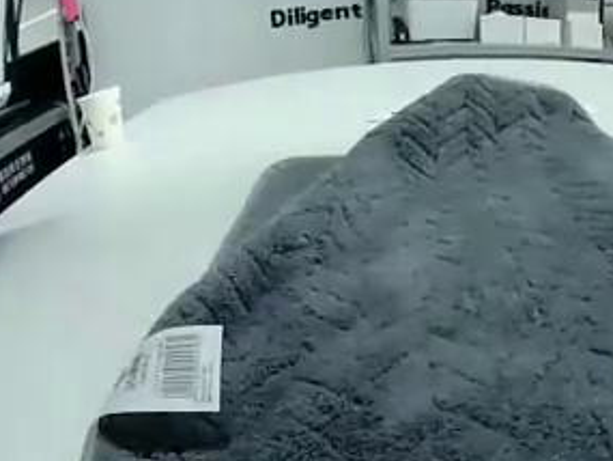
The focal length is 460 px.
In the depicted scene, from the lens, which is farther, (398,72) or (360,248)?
(398,72)

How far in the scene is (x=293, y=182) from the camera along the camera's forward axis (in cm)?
31.4

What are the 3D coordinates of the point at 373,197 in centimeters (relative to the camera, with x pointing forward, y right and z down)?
(25.1, 3.7, -1.9)

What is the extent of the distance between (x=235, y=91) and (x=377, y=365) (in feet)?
2.77

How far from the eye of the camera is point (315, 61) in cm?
261.6

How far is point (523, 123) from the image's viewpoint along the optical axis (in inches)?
11.97

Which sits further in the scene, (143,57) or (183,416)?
(143,57)

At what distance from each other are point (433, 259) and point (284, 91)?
2.106 feet

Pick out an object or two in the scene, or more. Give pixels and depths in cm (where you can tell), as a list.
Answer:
- cup (87, 119): 62.5 cm
- grey plush towel (491, 300): 16.4 cm
- white table (18, 390)
- white label (166, 371): 14.4 cm

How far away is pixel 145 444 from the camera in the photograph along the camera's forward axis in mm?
131

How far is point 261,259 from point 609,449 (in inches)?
6.09

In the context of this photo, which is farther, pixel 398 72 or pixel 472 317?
pixel 398 72

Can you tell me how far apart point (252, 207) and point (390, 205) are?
89 mm

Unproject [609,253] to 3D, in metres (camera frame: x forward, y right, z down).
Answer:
(0.174, 0.137, 0.008)

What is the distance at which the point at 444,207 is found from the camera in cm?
24.1

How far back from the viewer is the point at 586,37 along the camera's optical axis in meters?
2.13

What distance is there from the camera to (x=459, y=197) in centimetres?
25.1

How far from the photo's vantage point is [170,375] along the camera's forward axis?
0.14 metres
